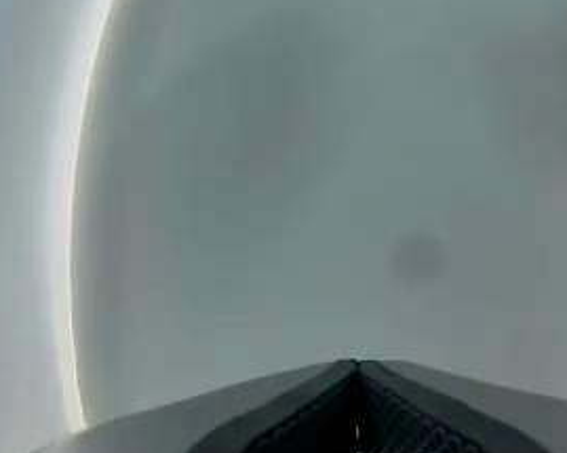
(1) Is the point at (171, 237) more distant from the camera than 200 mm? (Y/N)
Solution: Y.
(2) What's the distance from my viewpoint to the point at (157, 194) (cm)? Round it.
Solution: Approximately 38 cm.
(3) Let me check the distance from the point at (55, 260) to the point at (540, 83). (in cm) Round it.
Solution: Approximately 64 cm.
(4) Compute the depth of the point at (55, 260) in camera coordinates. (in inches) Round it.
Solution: Approximately 15 in.
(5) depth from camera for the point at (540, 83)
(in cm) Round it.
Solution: Approximately 27 cm.
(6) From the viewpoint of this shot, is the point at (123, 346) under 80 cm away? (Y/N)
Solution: Y.
